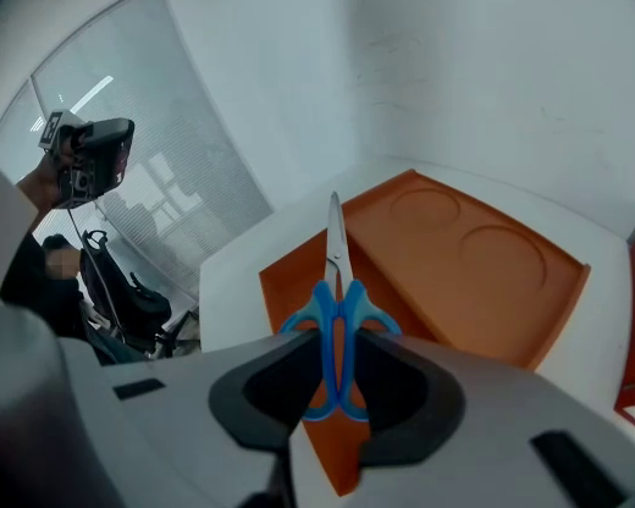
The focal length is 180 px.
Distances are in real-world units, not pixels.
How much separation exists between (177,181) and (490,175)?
1.53m

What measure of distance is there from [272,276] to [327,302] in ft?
0.51

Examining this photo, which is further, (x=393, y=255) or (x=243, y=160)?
(x=243, y=160)

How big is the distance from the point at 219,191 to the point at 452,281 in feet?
4.68

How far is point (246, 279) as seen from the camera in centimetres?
33.7

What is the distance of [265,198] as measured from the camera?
1393 millimetres

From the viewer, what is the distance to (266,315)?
26.1cm

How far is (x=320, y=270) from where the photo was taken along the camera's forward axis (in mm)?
272

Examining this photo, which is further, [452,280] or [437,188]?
[437,188]

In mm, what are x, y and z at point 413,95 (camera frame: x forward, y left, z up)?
(271, -191, 328)

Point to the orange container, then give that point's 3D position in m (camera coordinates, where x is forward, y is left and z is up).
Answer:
(469,260), at (0.124, -0.127, -0.008)

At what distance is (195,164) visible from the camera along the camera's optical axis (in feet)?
3.41

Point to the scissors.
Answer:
[340,318]

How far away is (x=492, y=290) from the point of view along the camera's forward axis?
102 mm

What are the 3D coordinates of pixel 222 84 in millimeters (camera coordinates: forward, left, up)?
(775, 584, 959)

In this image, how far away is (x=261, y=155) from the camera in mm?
1088

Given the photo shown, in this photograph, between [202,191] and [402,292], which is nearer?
[402,292]

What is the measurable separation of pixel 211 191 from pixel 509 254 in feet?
4.84

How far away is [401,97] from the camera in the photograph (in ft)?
0.97
